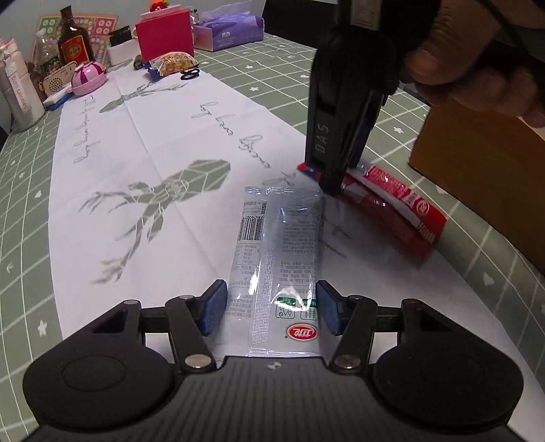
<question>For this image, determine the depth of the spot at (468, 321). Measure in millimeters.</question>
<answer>Roughly 147 millimeters from the viewpoint.</answer>
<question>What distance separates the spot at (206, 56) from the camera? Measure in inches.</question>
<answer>It's 17.7 inches away.</answer>
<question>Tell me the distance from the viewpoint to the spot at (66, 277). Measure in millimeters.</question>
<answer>Roughly 164 millimeters.</answer>
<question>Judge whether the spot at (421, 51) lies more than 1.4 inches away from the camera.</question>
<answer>yes</answer>
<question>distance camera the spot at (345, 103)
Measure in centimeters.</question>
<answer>It's about 10.1 centimeters away.</answer>
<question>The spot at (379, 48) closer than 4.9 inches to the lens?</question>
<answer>yes</answer>
